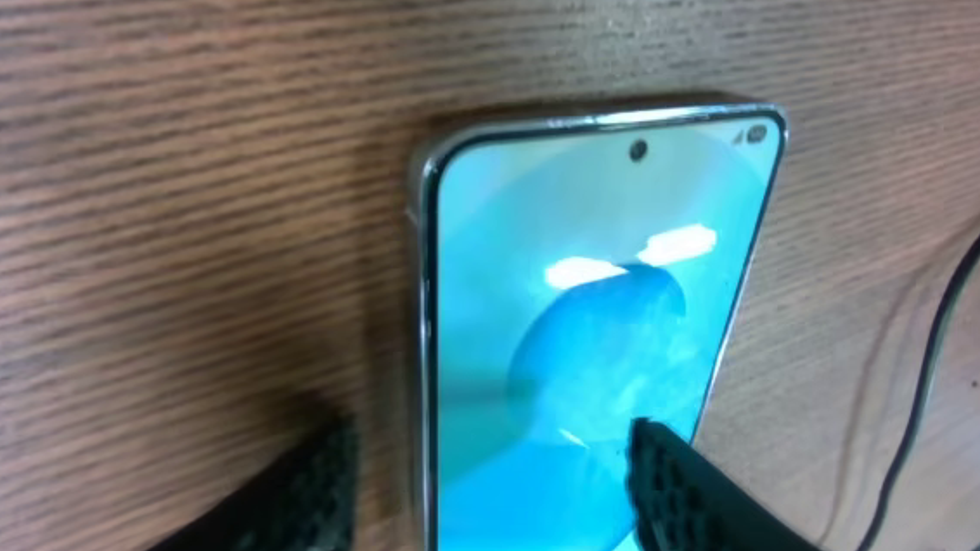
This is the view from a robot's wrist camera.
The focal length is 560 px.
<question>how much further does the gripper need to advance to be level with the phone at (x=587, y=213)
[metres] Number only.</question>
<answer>0.011</answer>
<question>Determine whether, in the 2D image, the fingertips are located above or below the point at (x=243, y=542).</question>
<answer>above</answer>
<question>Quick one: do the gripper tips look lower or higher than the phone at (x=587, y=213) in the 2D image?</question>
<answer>lower</answer>
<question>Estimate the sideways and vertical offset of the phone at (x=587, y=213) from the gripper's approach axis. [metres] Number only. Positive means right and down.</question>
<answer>(0.015, -0.038)</answer>
